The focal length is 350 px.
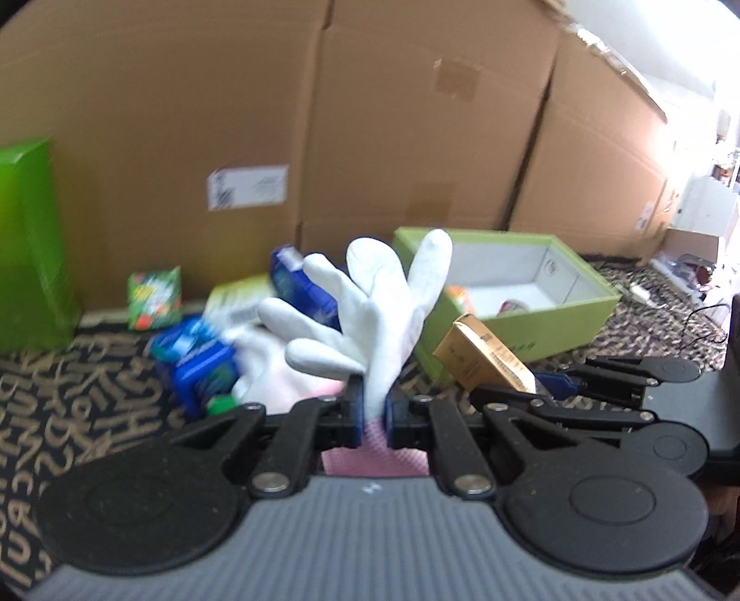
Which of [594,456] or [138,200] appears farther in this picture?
[138,200]

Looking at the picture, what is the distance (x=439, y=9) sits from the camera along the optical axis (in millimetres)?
272

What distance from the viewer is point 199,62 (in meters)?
0.227

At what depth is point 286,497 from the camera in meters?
0.056

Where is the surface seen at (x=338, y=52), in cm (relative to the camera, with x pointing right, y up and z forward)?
(-3.1, 24.4, 27.4)

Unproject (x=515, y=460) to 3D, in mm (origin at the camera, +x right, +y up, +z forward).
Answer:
(34, -37, 69)

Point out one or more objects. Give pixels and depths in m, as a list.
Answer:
- white glove (384,319): 0.162 m

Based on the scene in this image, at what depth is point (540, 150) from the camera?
0.454 m

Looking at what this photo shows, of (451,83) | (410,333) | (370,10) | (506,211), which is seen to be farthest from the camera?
(506,211)

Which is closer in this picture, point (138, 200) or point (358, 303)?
point (358, 303)

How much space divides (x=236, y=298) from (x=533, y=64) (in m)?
0.491

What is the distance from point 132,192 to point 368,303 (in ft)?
0.919

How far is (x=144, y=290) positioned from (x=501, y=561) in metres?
0.386

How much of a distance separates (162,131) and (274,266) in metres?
0.182

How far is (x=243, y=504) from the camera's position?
5.3 cm

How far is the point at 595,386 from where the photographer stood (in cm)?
17.9

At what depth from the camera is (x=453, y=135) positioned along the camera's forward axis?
0.389m

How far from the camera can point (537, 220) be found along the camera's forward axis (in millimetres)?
550
